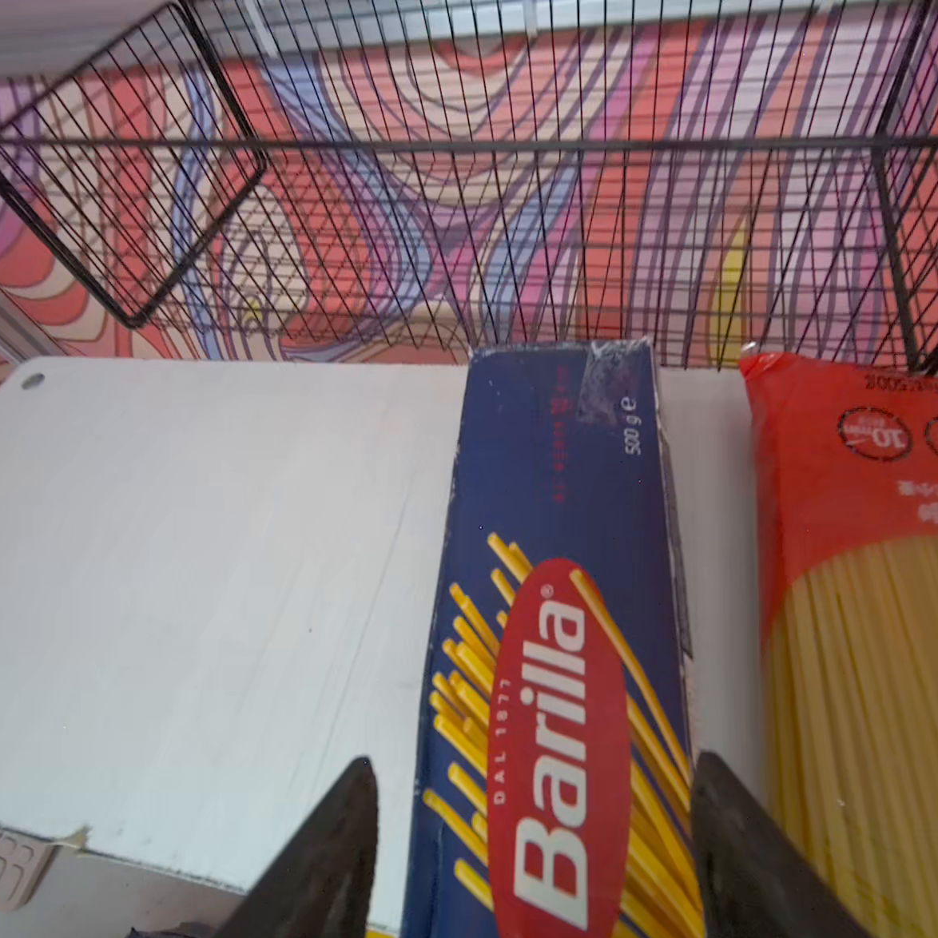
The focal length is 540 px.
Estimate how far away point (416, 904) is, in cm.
11.4
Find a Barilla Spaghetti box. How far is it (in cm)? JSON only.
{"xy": [552, 860], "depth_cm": 11.1}
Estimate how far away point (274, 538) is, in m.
0.217
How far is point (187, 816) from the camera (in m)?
0.165
